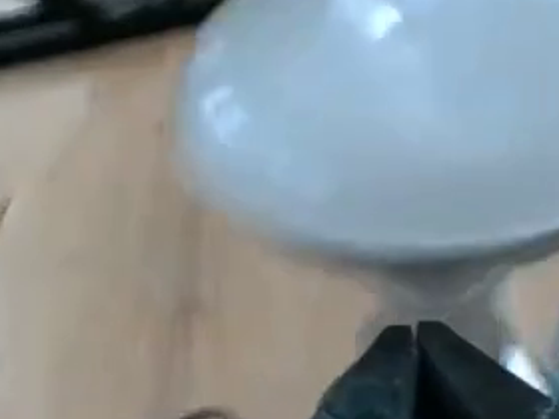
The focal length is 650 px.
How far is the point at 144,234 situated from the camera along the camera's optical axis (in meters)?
0.36

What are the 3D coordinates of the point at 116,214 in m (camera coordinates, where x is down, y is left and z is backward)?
(0.003, 0.091, -0.382)

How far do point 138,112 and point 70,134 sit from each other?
1.87 inches

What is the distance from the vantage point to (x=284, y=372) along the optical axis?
0.887 feet

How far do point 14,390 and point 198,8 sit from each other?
352mm

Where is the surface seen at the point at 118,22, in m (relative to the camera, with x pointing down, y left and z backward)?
(-0.149, 0.127, -0.550)

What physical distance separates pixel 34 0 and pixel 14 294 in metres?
0.30

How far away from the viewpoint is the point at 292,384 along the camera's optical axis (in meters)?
0.27

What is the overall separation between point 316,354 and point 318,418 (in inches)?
8.12

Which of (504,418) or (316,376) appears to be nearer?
(504,418)

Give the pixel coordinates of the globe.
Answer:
(436, 84)

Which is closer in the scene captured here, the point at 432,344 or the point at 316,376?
the point at 432,344

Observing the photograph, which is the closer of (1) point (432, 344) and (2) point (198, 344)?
(1) point (432, 344)

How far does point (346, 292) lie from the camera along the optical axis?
296 millimetres

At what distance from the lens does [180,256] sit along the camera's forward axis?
13.46 inches

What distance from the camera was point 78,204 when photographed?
398mm

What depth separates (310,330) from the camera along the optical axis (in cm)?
28.4

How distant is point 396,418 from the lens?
7.0cm
